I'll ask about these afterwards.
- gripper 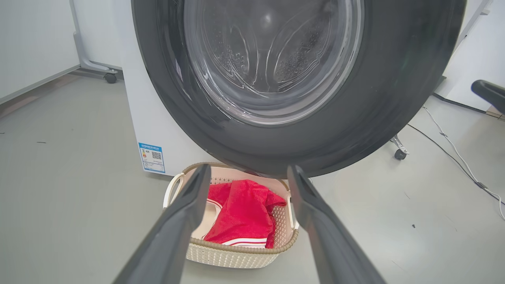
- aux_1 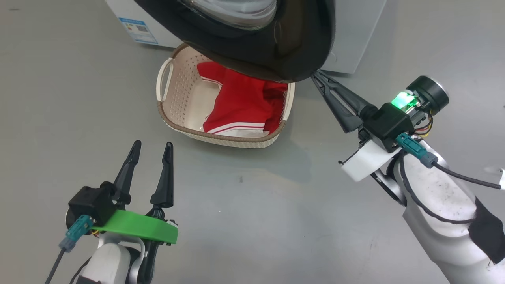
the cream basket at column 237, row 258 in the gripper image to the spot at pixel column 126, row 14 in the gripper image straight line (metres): 0.525
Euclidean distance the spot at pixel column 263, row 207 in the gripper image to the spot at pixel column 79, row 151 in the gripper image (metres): 0.653
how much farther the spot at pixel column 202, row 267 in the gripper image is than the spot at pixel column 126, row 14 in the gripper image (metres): 0.088
